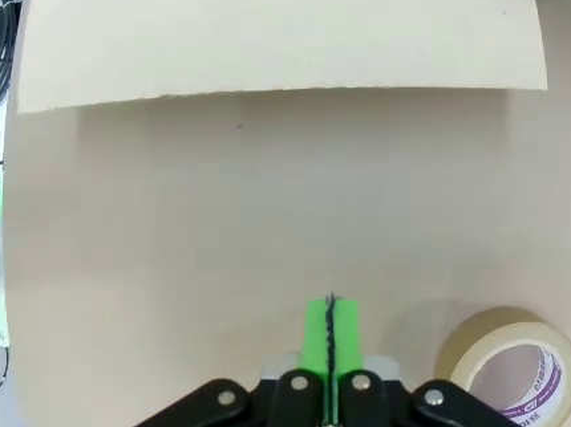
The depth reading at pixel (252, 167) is 36.9 centimetres.
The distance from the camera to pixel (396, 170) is 35.6 centimetres.
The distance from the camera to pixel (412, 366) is 36.0 centimetres.
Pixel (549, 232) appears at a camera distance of 34.2 centimetres.
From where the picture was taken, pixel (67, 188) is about 39.0 centimetres away.
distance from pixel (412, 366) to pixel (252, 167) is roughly 20.5 centimetres
